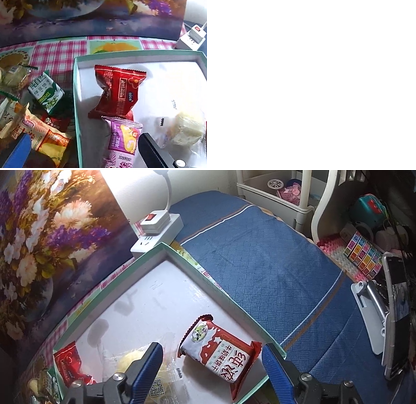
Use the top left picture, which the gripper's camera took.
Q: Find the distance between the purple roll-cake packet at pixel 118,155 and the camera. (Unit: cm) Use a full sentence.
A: The camera is separated from the purple roll-cake packet at pixel 118,155 by 14.4 cm.
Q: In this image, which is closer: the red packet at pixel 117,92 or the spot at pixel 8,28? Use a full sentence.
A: Between the red packet at pixel 117,92 and the spot at pixel 8,28, the lens is nearest to the red packet at pixel 117,92.
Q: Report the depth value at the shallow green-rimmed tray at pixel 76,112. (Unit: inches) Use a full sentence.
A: In this image, the depth of the shallow green-rimmed tray at pixel 76,112 is roughly 7.3 in.
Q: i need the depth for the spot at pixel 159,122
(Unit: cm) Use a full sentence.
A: The distance from the camera to the spot at pixel 159,122 is 20.7 cm.
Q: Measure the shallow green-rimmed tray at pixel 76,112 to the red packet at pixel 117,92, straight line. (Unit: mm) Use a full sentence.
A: The real-world distance between the shallow green-rimmed tray at pixel 76,112 and the red packet at pixel 117,92 is approximately 62 mm.
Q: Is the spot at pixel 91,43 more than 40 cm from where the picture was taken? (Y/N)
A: N
